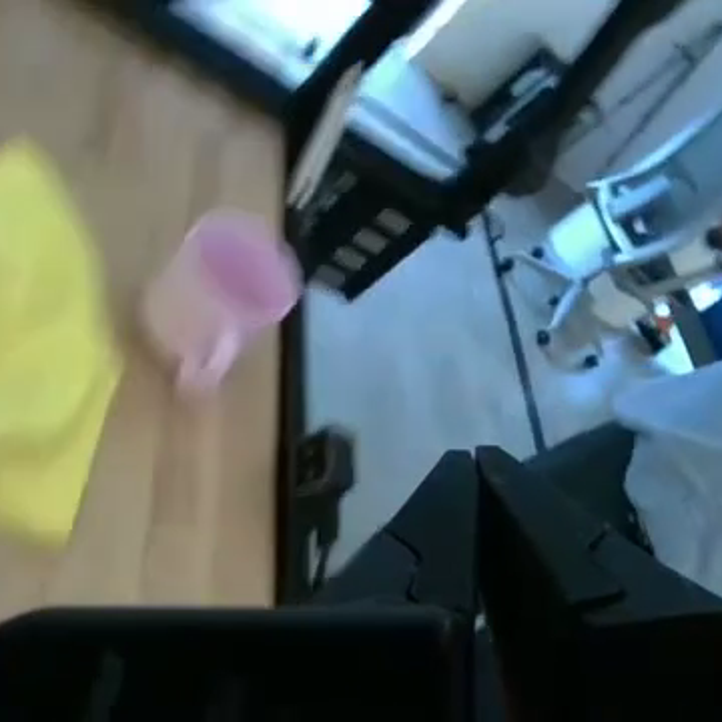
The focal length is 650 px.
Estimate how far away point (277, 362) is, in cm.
56.9
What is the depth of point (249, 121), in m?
0.71
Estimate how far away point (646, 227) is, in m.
2.98
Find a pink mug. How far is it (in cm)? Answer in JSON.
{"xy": [207, 323], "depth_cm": 43.3}
